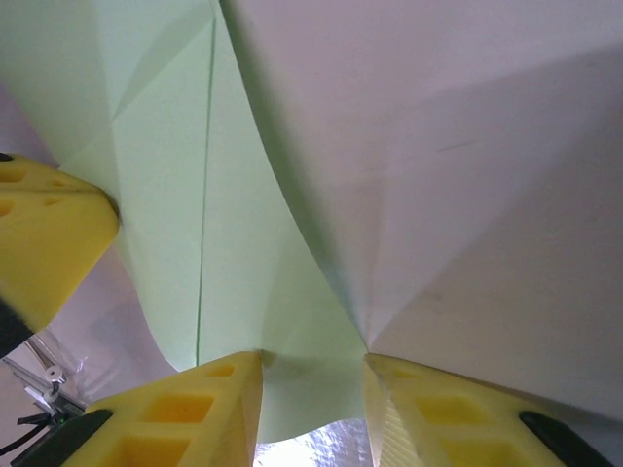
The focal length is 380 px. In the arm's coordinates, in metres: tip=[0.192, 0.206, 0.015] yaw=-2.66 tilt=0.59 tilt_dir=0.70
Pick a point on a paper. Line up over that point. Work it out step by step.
Paper: at (139, 106)
Where the gripper would land: (325, 357)
Offset right in the image ≈ -0.053 m
Offset up in the image ≈ 0.055 m
Image right, in the arm's axes = (cos(yaw), sin(yaw)) = (cos(-2.66), sin(-2.66)) = (-0.886, -0.463)
Image up, in the arm's axes = (-sin(yaw), cos(yaw)) = (0.463, -0.886)
Move = offset right × image right + offset up × image up = -0.053 × (-0.886, -0.463) + 0.055 × (0.463, -0.886) = (0.072, -0.024) m
Goal = tip + move = (0.192, 0.206) + (0.072, -0.024) = (0.264, 0.182) m
Distance to move = √(0.072² + (-0.024)²) = 0.076 m
Lined up before the move (within 0.02 m)? 0.076 ≥ 0.02, so no
